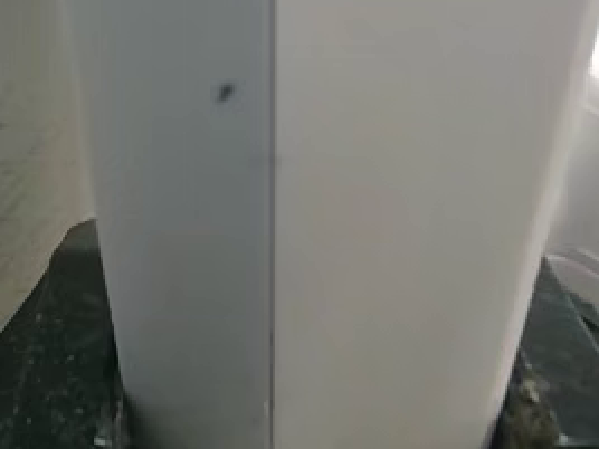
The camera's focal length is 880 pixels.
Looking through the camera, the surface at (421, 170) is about 54 mm away.
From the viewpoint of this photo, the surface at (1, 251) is 108 mm away.
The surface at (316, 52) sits 49 mm from the camera.
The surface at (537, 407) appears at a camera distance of 64 mm.
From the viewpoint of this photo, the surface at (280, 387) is 60 mm away.
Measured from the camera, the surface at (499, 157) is 54 mm away.
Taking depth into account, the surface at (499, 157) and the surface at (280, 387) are 21 mm apart.
